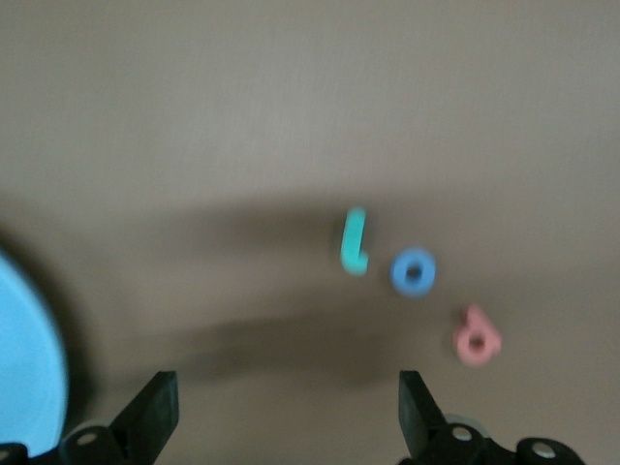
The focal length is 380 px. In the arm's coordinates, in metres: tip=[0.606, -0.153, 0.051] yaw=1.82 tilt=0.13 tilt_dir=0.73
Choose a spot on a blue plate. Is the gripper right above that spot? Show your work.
Blue plate: pixel (33, 360)
Where the gripper would land: (289, 319)
Gap right in the image ≈ -0.144 m
Gap up in the image ≈ -0.013 m
Image right, in the arm's axes = (cos(yaw), sin(yaw)) = (cos(1.82), sin(1.82)) = (-0.247, 0.969)
Image up, in the arm's axes = (-sin(yaw), cos(yaw)) = (-0.969, -0.247)
Move = gap right * image right + gap up * image up = -0.144 * (-0.247, 0.969) + (-0.013) * (-0.969, -0.247) = (0.048, -0.136) m
New position = tip + move = (0.606, -0.153) + (0.048, -0.136) = (0.654, -0.289) m
Length of the move = sqrt(0.048^2 + (-0.136)^2) = 0.144 m
Lined up (within 0.02 m)? 0.144 >= 0.02, so no
